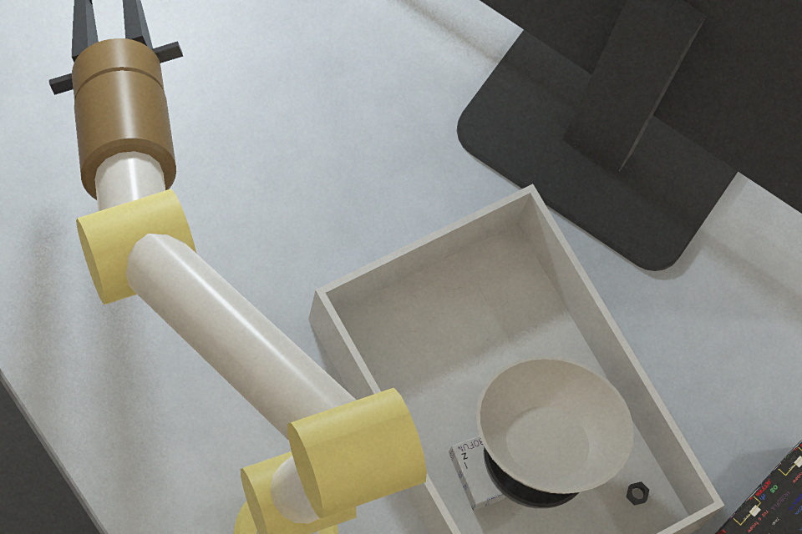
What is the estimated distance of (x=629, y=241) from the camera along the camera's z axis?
1.945 meters

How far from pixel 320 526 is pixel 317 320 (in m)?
0.247

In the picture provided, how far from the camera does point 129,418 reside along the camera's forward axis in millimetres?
1857

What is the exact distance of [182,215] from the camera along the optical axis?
1.559 meters

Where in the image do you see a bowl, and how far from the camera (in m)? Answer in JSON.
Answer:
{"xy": [555, 425], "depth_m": 1.838}

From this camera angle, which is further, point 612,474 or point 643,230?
point 643,230

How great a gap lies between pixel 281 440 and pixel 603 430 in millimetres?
257

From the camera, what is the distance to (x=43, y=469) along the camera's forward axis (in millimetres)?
2672

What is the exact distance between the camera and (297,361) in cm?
144.6

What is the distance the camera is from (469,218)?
1.866 meters

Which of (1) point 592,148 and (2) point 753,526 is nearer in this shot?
(2) point 753,526

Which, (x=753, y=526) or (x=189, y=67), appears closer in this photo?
(x=753, y=526)

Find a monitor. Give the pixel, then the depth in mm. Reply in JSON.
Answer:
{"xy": [641, 70], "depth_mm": 1790}

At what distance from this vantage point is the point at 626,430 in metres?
1.815

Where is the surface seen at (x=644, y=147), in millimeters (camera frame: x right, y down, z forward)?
(206, -102, 1975)

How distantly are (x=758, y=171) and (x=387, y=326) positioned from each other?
325mm

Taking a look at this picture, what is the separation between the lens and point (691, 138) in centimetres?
189.1

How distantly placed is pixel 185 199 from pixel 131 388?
168 mm

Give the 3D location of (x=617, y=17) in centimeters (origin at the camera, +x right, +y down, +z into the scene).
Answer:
(16.8, -19.3, 180.3)
